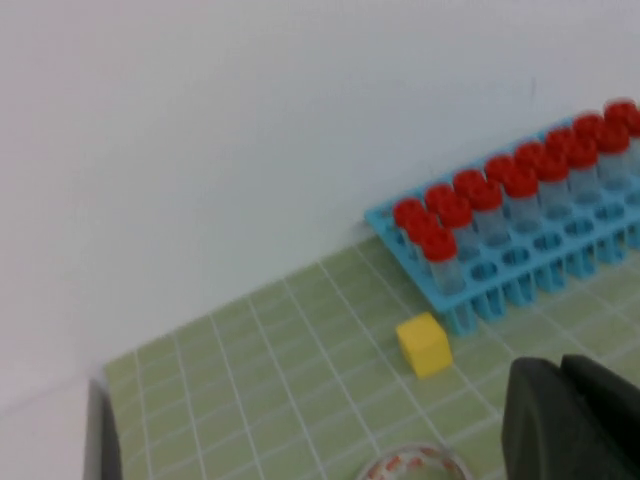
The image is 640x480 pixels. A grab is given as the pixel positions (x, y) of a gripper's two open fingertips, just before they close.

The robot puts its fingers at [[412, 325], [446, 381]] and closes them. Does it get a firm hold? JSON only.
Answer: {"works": true}

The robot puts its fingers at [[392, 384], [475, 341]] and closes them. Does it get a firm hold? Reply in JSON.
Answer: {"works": true}

